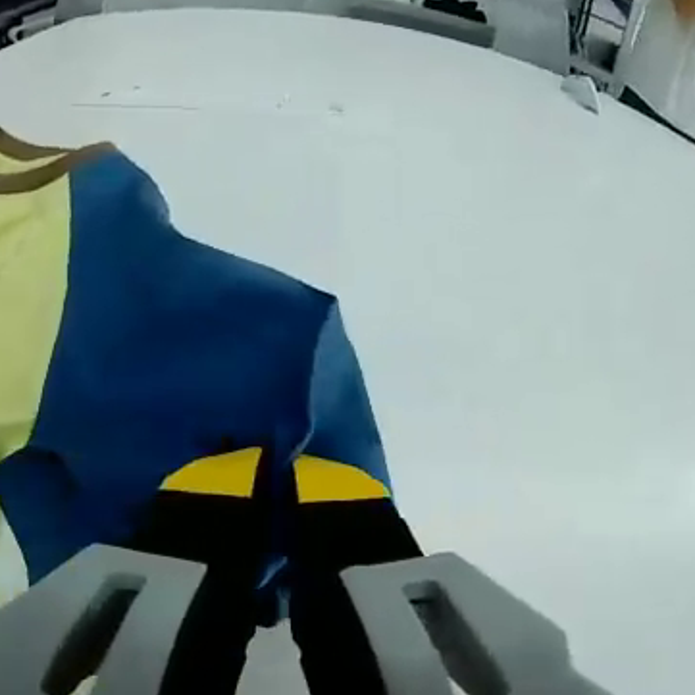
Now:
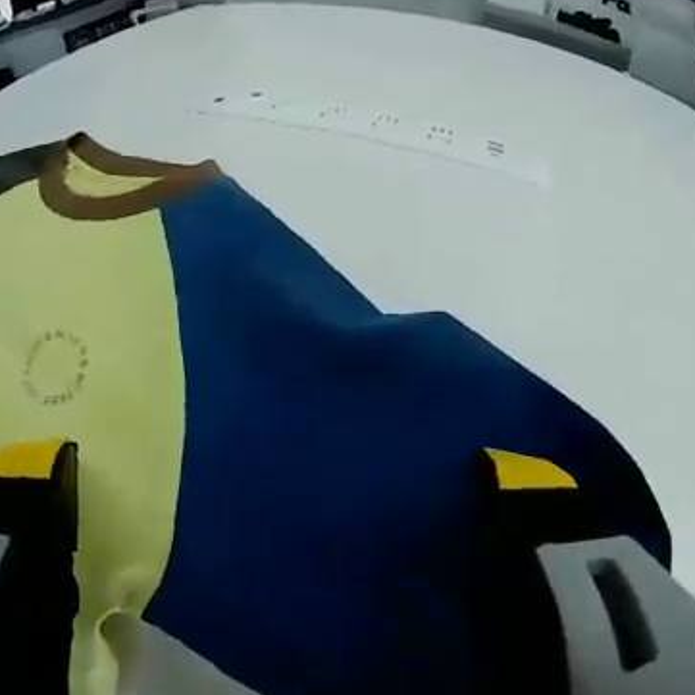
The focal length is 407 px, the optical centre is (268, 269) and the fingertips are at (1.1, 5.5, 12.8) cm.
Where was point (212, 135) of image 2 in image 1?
[105, 123]
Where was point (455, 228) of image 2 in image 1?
[299, 168]
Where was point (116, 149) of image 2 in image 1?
[24, 139]
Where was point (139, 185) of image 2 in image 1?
[49, 161]
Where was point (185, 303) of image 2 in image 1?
[77, 241]
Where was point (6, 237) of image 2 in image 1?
out of view
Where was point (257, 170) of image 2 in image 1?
[143, 148]
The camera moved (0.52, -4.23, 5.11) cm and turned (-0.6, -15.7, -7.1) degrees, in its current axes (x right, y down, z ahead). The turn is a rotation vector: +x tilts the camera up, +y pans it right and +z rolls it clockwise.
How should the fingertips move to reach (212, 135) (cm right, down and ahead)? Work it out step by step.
Same point in image 1: (105, 123)
Lens distortion: too large to triangulate
Depth by eye ~ 28.1 cm
Right of the camera ~ -4.0 cm
Down from the camera ~ -9.6 cm
Offset = (right, down, depth) - fingertips = (-4.0, -9.6, 28.1) - (1.1, 5.5, 12.8) = (-5.1, -15.1, 15.3) cm
Would closing now pinch that exact spot? no
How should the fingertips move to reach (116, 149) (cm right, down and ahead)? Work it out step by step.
Same point in image 1: (24, 139)
Lens distortion: too large to triangulate
Depth by eye ~ 28.3 cm
Right of the camera ~ -11.5 cm
Down from the camera ~ -9.1 cm
Offset = (right, down, depth) - fingertips = (-11.5, -9.1, 28.3) - (1.1, 5.5, 12.8) = (-12.6, -14.6, 15.5) cm
Would closing now pinch that exact spot? no
